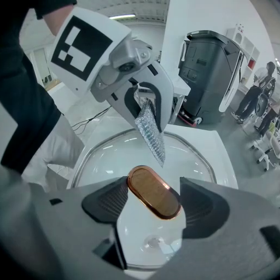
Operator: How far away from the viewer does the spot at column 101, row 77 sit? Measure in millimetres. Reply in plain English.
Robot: Seen from the camera, the spot at column 101, row 77 lies at a depth of 85 millimetres.
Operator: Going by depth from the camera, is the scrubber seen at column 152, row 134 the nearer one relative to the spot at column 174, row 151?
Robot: Yes
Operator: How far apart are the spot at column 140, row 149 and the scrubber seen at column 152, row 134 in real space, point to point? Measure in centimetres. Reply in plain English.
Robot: The estimated distance from the scrubber seen at column 152, row 134 to the spot at column 140, row 149 is 10.1 centimetres.
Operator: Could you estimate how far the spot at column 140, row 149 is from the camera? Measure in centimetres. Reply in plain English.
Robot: The distance from the camera to the spot at column 140, row 149 is 20.1 centimetres.
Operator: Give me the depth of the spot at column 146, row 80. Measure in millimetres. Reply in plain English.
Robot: From the lens, the spot at column 146, row 80 is about 94 millimetres away.
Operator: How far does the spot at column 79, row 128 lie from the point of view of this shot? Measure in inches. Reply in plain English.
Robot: In this image, the depth of the spot at column 79, row 128 is roughly 57.1 inches.
